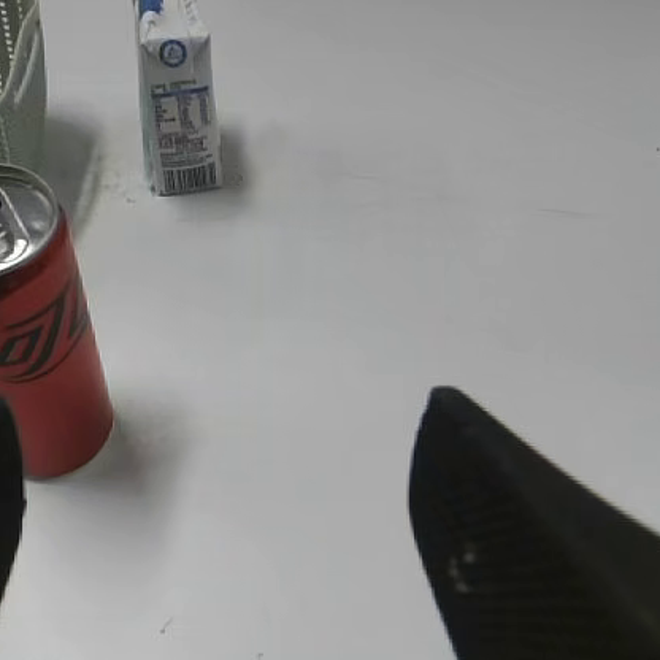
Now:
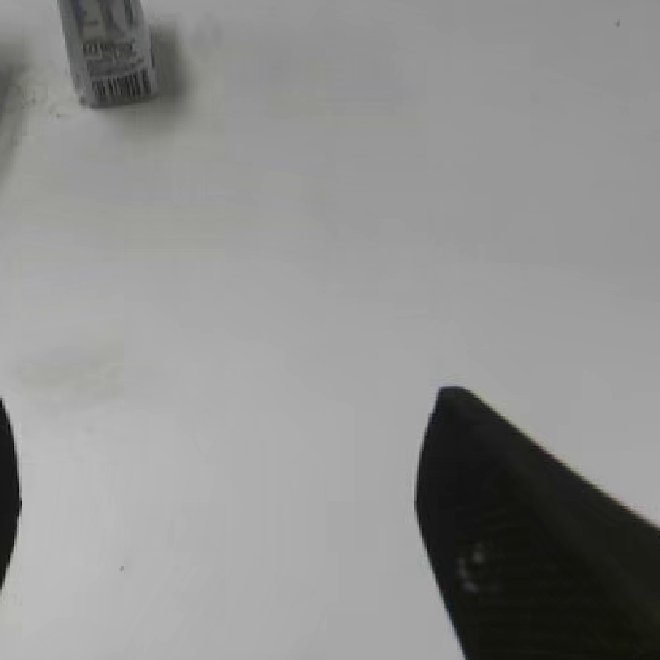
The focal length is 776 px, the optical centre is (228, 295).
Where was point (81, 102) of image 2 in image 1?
[151, 189]
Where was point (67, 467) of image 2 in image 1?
[115, 525]
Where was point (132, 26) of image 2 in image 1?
[205, 124]
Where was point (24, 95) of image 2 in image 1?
[99, 181]
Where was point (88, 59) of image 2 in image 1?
[162, 151]
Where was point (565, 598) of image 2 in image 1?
on the gripper
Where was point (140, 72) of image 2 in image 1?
[208, 165]
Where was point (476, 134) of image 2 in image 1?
[522, 239]
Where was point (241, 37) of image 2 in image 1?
[302, 140]
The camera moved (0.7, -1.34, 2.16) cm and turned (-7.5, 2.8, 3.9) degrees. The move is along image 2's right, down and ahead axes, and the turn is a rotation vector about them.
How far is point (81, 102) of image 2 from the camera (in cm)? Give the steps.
Match in image 1: (151, 189)
Lens distortion: small
Without the rotation = (151, 189) rotated by (7.5, -2.8, -3.9) degrees = (99, 89)
Parallax in x = 99 − 81 = 18 px
Pixels from centre = 99 − 228 = -129 px
Depth = (focal length × move right − pixels from centre × move ahead) ÷ parallax = (776 × 0.7 − (-129) × 2.16) ÷ 18 = (543.2 − (-278.64)) ÷ 18 = 821.84 ÷ 18 = 45.7 cm
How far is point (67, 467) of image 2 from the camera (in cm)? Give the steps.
Match in image 1: (115, 525)
Lens distortion: small
Without the rotation = (115, 525) rotated by (7.5, -2.8, -3.9) degrees = (92, 428)
Parallax in y = 428 − 467 = -39 px
Pixels from centre = 428 − 295 = 133 px
Depth = (focal length × move down − pixels from centre × move ahead) ÷ parallax = (776 × (-1.34) − 133 × 2.16) ÷ (-39) = (-1039.84 − 287.28) ÷ (-39) = -1327.12 ÷ (-39) = 34.0 cm
